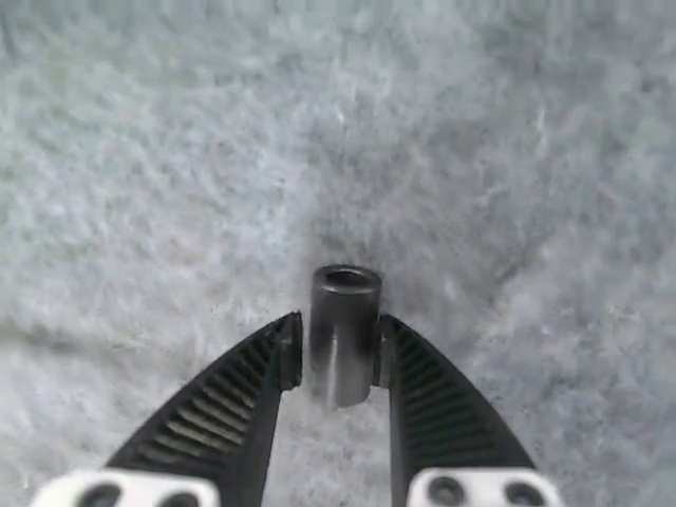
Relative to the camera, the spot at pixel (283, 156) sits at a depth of 12.4 cm.
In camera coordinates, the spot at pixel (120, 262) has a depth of 13.5 cm.
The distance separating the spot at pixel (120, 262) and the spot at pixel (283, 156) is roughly 5.6 cm.
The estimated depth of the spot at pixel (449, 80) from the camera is 11.7 cm.
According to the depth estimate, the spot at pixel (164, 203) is 12.9 cm from the camera.
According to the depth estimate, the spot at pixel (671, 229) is 12.7 cm from the camera.
